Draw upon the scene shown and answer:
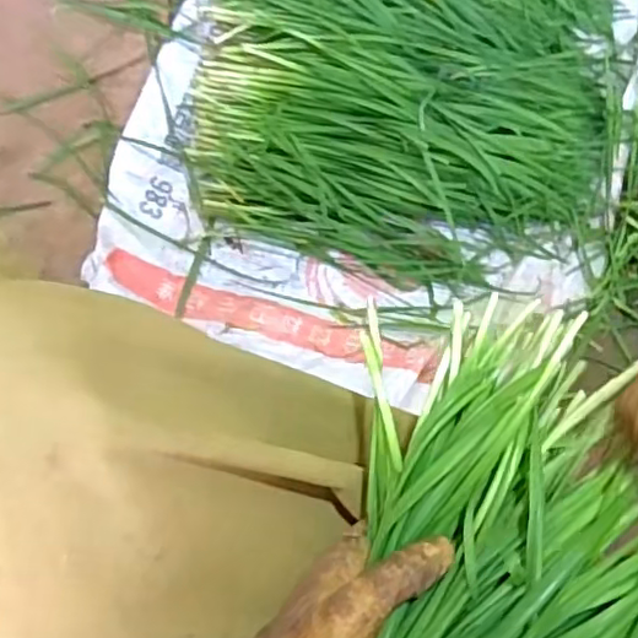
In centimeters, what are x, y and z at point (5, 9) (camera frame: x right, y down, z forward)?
(-33.7, -34.1, 97.9)

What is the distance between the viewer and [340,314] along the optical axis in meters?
0.770

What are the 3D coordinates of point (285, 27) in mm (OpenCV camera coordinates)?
(-22, -296, 825)

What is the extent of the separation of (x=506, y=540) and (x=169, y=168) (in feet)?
2.141

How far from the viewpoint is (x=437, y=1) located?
79.7cm

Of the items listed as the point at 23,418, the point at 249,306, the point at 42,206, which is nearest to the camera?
the point at 23,418

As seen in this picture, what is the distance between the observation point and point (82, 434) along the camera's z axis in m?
0.320

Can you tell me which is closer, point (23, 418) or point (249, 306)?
point (23, 418)

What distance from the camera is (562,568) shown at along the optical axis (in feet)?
1.001

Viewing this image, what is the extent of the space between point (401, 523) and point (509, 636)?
73mm

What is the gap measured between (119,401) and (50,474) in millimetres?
40

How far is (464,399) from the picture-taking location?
35.5cm

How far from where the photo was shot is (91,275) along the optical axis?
783 millimetres

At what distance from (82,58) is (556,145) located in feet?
1.807

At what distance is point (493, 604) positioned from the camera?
309 millimetres

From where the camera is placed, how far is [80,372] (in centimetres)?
32.6

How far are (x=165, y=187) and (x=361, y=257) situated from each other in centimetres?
22.8

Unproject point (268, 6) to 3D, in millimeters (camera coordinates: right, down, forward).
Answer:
(-40, -320, 838)

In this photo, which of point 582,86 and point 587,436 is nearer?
point 587,436

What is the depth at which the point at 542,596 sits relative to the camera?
0.301 metres

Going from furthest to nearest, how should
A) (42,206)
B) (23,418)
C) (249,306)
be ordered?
1. (42,206)
2. (249,306)
3. (23,418)

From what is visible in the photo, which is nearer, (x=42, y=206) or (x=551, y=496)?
(x=551, y=496)

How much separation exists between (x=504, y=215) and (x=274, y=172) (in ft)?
0.817
